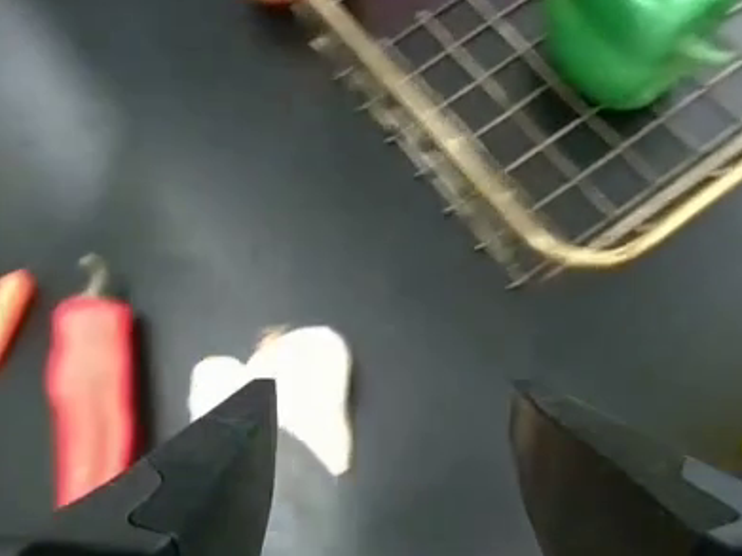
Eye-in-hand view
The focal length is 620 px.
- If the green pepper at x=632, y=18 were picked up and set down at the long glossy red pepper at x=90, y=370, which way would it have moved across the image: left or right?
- left
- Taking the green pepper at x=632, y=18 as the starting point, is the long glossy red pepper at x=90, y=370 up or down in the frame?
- down
